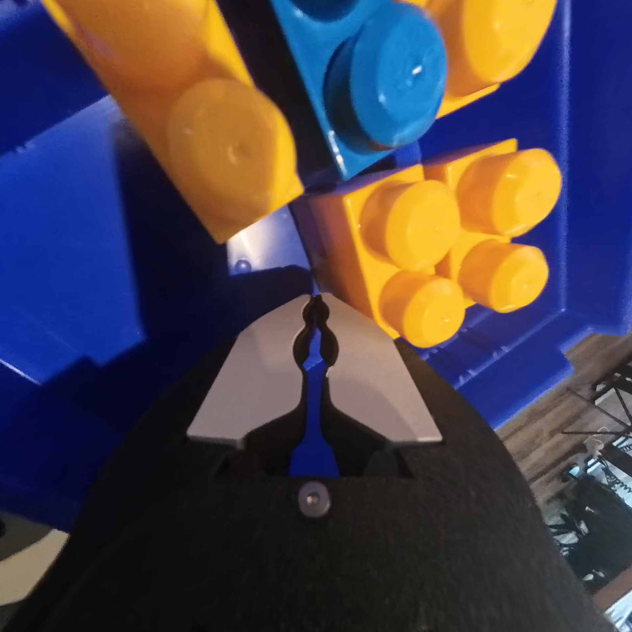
[request] How far away from the viewer does the unlabelled blue bin seen at (85,222) sit? Use millimeters. Answer in JSON.
[reply] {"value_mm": 127}
[request] Compute the depth of point (340,592) in camera coordinates. Use millimeters. Answer in JSON.
[reply] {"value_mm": 39}
[request] Tell me the distance from the viewpoint to point (573,327). Use millimeters. Answer in JSON.
[reply] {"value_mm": 140}
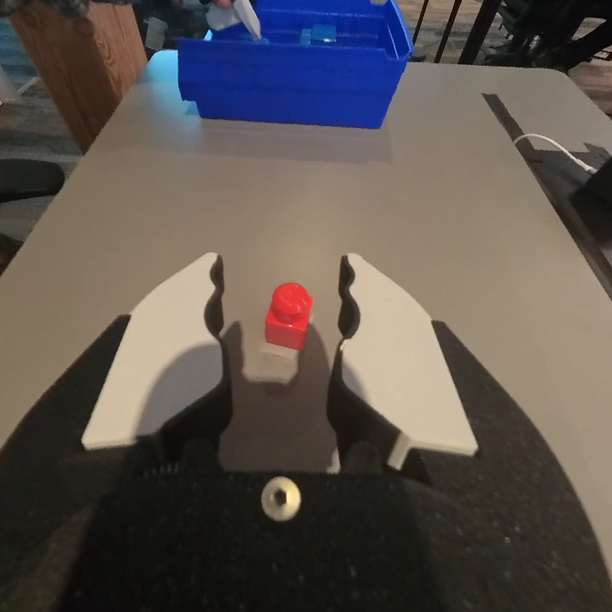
[request] How far away from the viewer does the grey table seen at (314,196) sit? Use millimeters. Answer in JSON.
[reply] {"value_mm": 367}
[request] Compute the depth of the bin seen at (293,86) in camera coordinates. Use millimeters. Answer in JSON.
[reply] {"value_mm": 388}
[request] Tell me the distance from the viewpoint to the small red one-stud block seen at (287,319). Use millimeters. Answer in JSON.
[reply] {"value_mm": 230}
